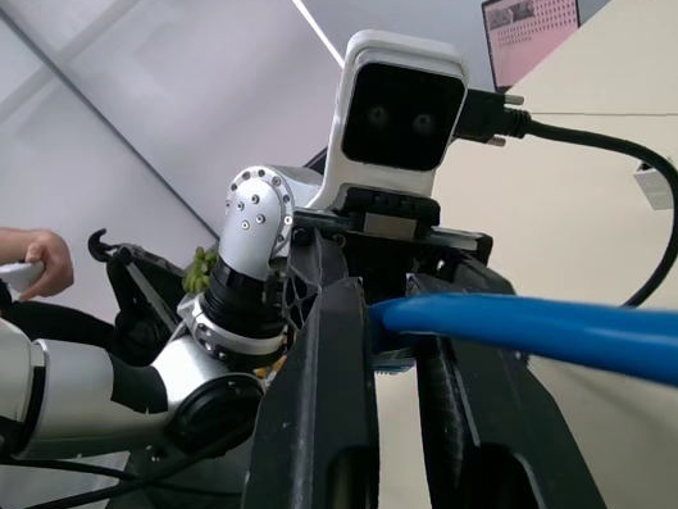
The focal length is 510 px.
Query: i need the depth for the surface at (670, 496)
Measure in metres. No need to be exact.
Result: 0.23 metres
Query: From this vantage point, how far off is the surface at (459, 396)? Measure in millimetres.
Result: 64 millimetres
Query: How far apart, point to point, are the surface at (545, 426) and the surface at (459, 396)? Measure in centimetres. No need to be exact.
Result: 1 centimetre
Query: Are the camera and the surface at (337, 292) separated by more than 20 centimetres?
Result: No
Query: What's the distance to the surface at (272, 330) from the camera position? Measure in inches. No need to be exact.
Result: 14 inches
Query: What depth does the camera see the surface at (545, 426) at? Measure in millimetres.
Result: 62 millimetres
